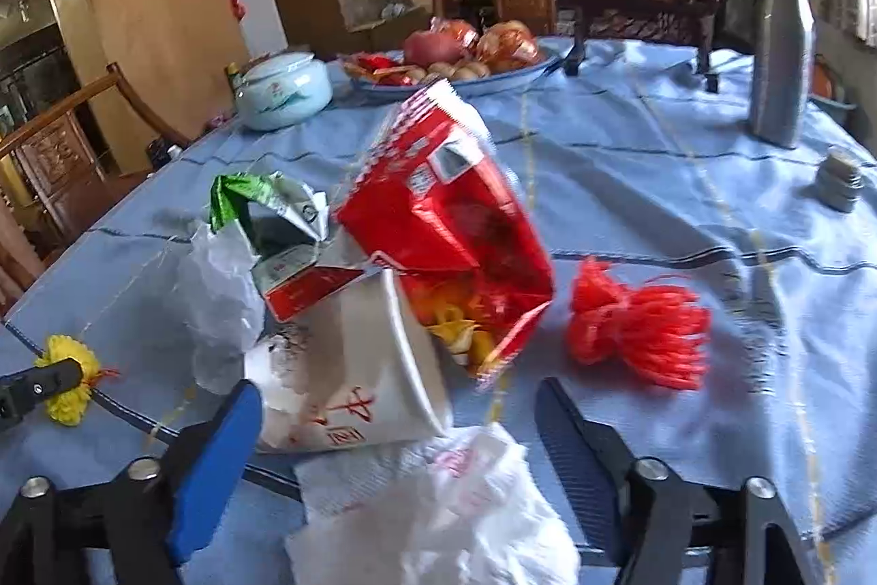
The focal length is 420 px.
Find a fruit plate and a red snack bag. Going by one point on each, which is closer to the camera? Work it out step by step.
Fruit plate: at (505, 82), depth ≈ 47.3 cm
Red snack bag: at (430, 208), depth ≈ 15.7 cm
Compare the depths: 15.7 < 47.3
Closer to the camera: red snack bag
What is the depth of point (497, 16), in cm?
111.7
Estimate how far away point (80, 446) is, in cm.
18.0
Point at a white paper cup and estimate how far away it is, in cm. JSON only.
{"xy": [350, 374], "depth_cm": 14.6}
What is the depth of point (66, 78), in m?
2.578
